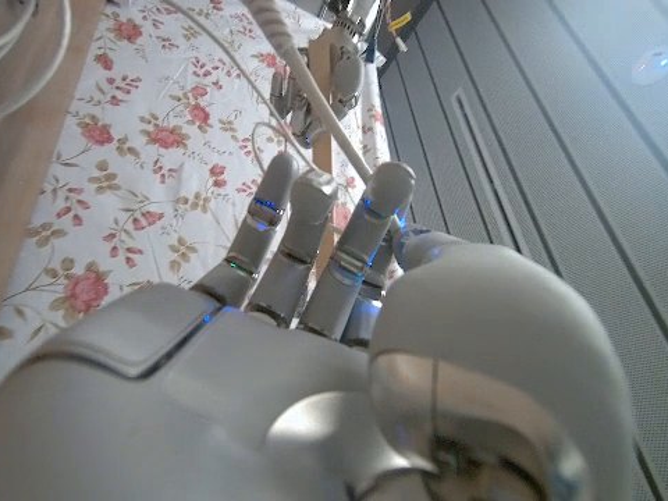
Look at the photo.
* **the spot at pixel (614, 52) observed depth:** 47.2 inches
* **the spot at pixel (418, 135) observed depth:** 80.0 inches
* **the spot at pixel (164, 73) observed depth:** 28.5 inches
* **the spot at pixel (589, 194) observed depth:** 46.9 inches
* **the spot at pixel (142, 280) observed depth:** 20.8 inches
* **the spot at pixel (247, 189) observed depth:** 28.3 inches
